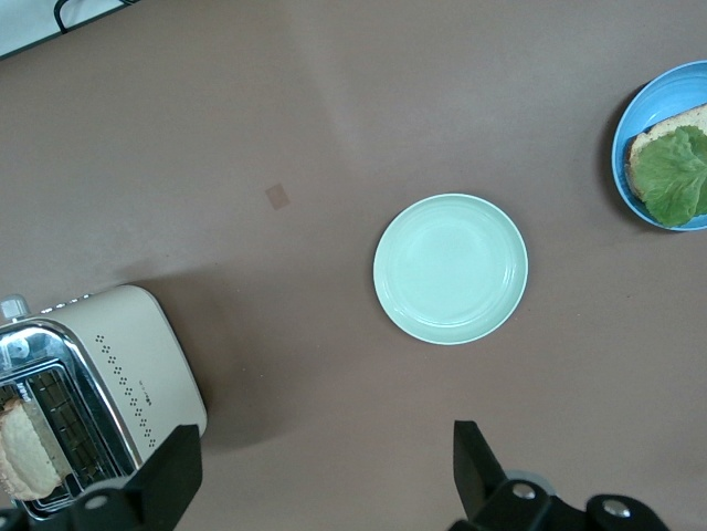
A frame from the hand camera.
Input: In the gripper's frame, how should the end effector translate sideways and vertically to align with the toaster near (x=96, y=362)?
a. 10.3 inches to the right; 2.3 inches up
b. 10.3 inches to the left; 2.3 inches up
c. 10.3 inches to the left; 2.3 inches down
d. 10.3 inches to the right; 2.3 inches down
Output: c. 10.3 inches to the left; 2.3 inches down
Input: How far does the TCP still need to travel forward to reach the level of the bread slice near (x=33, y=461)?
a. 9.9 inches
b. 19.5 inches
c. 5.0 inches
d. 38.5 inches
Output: a. 9.9 inches
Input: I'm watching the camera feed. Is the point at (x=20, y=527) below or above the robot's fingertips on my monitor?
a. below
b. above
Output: a. below
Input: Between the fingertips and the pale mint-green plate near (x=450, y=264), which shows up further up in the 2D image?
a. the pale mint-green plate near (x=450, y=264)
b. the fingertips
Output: a. the pale mint-green plate near (x=450, y=264)
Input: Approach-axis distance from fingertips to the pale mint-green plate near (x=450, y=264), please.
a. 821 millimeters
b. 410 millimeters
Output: b. 410 millimeters
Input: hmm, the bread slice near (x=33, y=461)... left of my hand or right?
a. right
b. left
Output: b. left
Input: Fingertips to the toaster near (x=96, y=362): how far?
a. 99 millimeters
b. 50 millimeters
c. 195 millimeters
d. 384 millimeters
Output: d. 384 millimeters
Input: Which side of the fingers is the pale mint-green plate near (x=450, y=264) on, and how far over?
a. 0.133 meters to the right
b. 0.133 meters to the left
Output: a. 0.133 meters to the right
